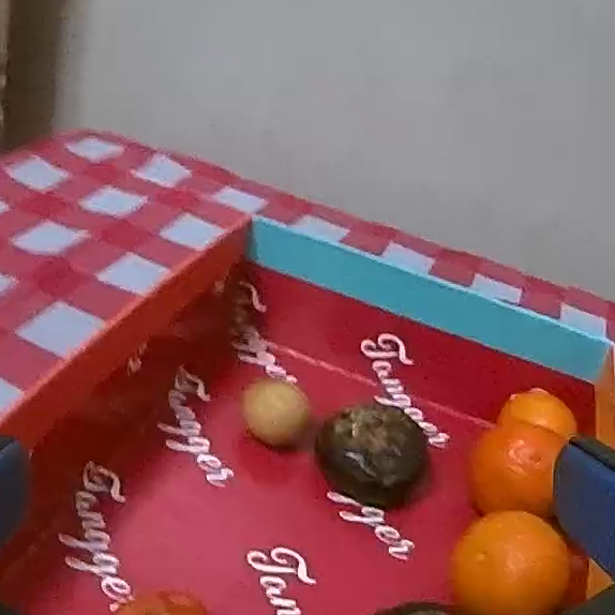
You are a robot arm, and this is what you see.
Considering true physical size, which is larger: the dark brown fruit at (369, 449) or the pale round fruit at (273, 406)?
the dark brown fruit

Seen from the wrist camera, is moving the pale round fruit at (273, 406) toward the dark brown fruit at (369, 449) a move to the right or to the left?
right

